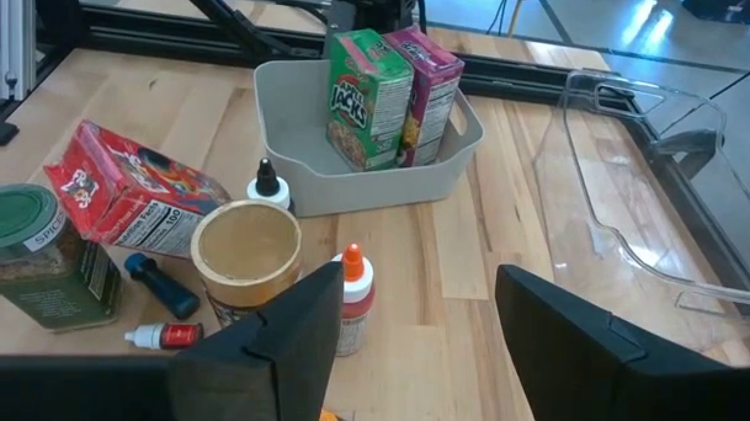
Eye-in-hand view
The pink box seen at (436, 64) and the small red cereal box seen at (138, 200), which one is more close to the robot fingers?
the small red cereal box

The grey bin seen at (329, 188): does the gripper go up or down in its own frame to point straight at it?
down

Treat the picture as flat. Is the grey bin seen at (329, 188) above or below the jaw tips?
above

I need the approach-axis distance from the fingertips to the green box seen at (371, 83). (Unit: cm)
25.2 centimetres

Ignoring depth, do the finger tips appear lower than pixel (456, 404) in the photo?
no

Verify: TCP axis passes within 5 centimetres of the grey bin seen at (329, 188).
no

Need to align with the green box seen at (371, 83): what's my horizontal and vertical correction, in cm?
2.7 centimetres left; 3.7 centimetres up

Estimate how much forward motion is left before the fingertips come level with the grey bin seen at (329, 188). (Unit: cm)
24.0 centimetres

